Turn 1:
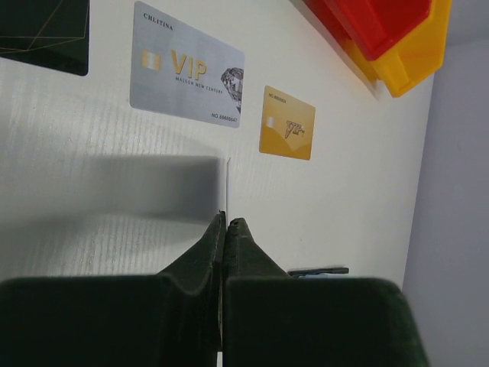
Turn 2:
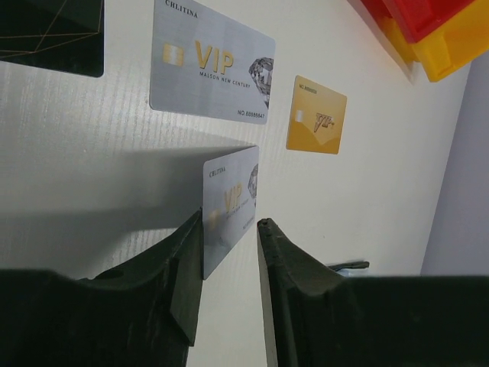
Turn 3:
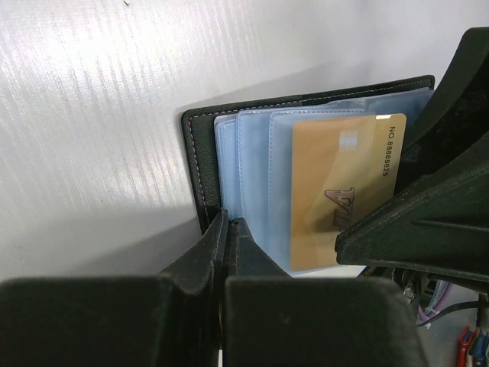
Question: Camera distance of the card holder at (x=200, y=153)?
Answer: Roughly 13.3 centimeters

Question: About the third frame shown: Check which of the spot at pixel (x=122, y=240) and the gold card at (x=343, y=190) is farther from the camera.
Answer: The gold card at (x=343, y=190)

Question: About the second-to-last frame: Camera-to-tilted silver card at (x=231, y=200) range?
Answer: Roughly 16.9 centimeters

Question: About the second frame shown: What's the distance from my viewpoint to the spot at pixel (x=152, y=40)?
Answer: Roughly 13.2 centimeters

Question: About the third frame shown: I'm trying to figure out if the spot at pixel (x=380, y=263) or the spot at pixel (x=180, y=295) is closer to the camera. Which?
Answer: The spot at pixel (x=180, y=295)

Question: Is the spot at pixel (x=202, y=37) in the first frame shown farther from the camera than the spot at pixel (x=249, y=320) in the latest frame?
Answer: Yes

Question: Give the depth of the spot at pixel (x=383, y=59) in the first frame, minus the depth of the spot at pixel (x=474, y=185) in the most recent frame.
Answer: 21.3 centimeters

